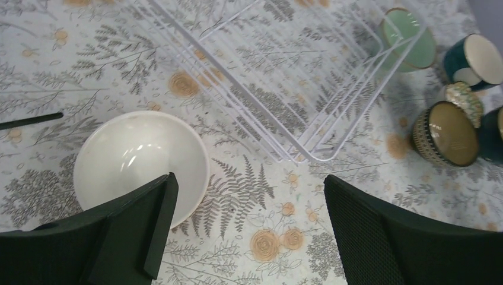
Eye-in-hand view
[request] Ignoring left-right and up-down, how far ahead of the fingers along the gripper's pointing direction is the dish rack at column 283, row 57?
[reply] The remaining forward travel before the fingers are even with the dish rack is 29.3 cm.
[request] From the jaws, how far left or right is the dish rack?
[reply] To be in line with the dish rack, the fingertips should slide 5.2 cm right.
